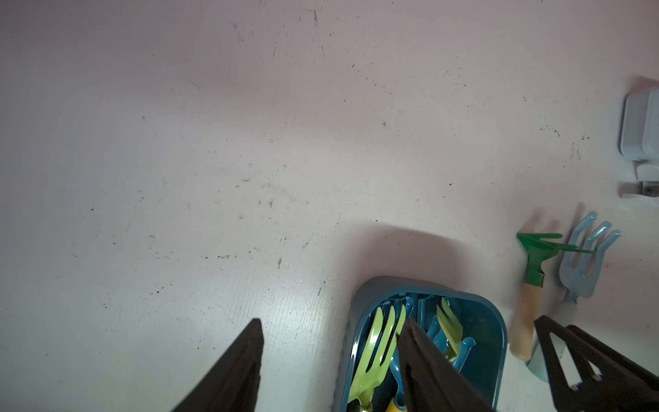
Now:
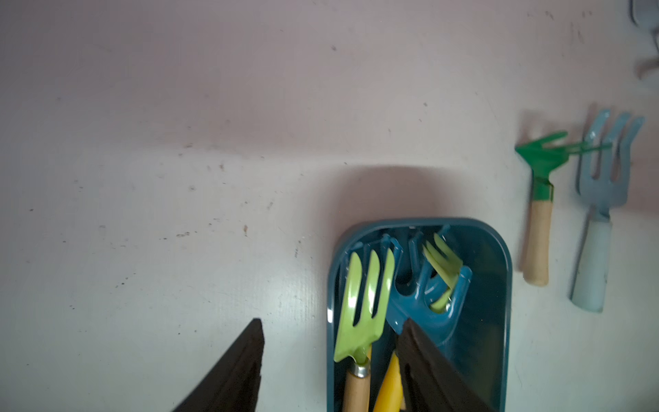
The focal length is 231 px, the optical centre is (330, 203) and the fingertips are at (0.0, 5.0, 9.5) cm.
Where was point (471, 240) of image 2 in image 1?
[471, 309]
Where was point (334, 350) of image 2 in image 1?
[349, 392]
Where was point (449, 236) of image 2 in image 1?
[454, 301]
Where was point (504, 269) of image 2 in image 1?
[499, 342]
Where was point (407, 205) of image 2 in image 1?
[422, 267]
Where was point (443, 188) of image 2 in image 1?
[454, 258]
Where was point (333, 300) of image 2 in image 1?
[357, 344]
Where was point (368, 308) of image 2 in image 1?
[379, 355]
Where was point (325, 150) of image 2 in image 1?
[361, 207]
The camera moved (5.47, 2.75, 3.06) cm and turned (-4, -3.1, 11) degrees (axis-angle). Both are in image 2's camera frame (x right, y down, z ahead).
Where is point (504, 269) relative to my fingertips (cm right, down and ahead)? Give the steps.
In image 1: (499, 342)
Lens distortion: small
Without the rotation = (499, 342) rotated by (4, 3.1, -11) degrees = (535, 291)
Shift in x = 535 - 504 = 31 px
Pixels from centre = 535 - 330 = 205 px
Depth = (focal length * move right - pixels from centre * move ahead) / shift = (231 * 5.47 - 205 * 3.06) / 31 = (1263.57 - 627.3) / 31 = 636.27 / 31 = 20.5 cm
Right of the camera ~ 15.5 cm
Down from the camera ~ 5.4 cm
Offset = (right, down, depth) - fingertips = (15.5, 5.4, 20.5) - (0.0, 5.0, 9.5) = (15.5, 0.4, 11.0) cm
Between the fingers? no
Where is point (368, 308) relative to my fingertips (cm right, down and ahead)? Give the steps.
In image 1: (379, 355)
Lens distortion: small
Without the rotation = (379, 355) rotated by (4, 3.1, -11) degrees = (416, 322)
Shift in x = 416 - 368 = 48 px
Pixels from centre = 416 - 330 = 86 px
Depth = (focal length * move right - pixels from centre * move ahead) / shift = (231 * 5.47 - 86 * 3.06) / 48 = (1263.57 - 263.16) / 48 = 1000.41 / 48 = 20.8 cm
Right of the camera ~ 3.4 cm
Down from the camera ~ 8.8 cm
Offset = (right, down, depth) - fingertips = (3.4, 8.8, 20.8) - (0.0, 5.0, 9.5) = (3.4, 3.8, 11.3) cm
Between the fingers? no
